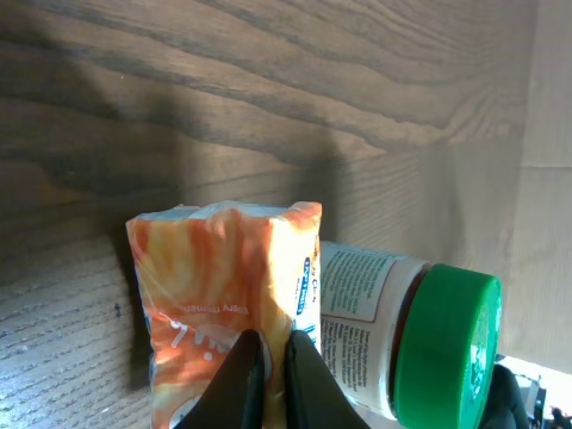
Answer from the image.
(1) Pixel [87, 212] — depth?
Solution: 107 millimeters
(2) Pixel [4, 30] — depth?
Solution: 86 millimeters
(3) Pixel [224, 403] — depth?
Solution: 61 millimeters
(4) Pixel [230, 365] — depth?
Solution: 74 millimeters
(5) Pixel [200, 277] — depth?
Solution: 94 millimeters
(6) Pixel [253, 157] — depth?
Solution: 157 millimeters
